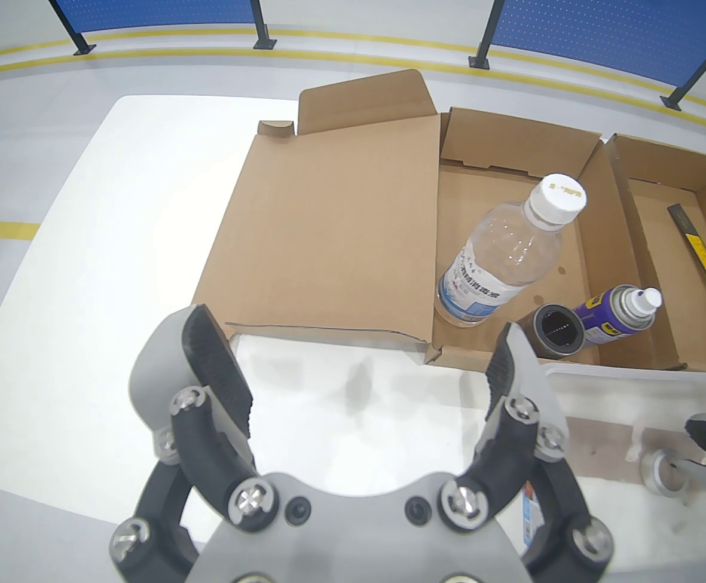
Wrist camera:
- the spot at pixel (203, 130) z-depth (centimetres): 45.3
- closest to lens, the spot at pixel (619, 474) or the spot at pixel (578, 174): spot at pixel (619, 474)
- the spot at pixel (461, 337) observed depth (centimetres): 31.9
- viewer distance to the spot at pixel (638, 95) (centimetres): 178.1
- distance camera to the spot at pixel (167, 49) (centimetres): 193.2
- the spot at pixel (78, 78) z distance from camera (centimetres): 185.0
